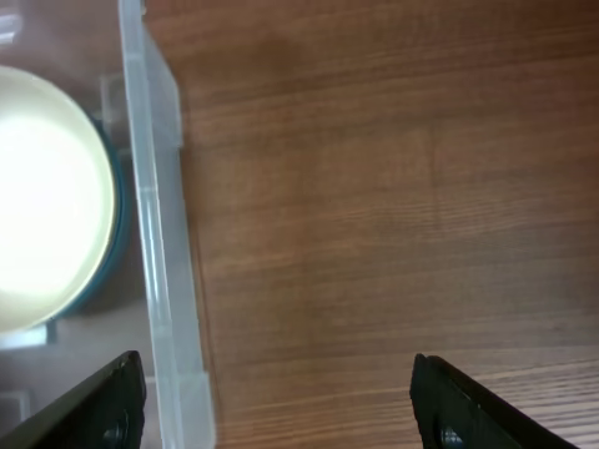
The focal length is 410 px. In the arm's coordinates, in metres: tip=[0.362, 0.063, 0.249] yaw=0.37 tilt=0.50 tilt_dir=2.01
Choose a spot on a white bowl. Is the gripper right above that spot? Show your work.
White bowl: pixel (5, 195)
Going straight down, the gripper lands at: (300, 285)
Error right in the image ≈ -0.263 m
Error up in the image ≈ 0.076 m
Image right, in the arm's axes = (cos(yaw), sin(yaw)) = (cos(0.37), sin(0.37)) = (0.932, 0.362)
Image up, in the arm's axes = (-sin(yaw), cos(yaw)) = (-0.362, 0.932)
Move = error right · image right + error up · image up = -0.263 · (0.932, 0.362) + 0.076 · (-0.362, 0.932) = (-0.273, -0.024) m
New position = tip + move = (0.362, 0.063) + (-0.273, -0.024) = (0.089, 0.039) m
Distance to move = √((-0.273)² + (-0.024)²) = 0.274 m
Lined up (within 0.02 m)? 0.274 ≥ 0.02, so no
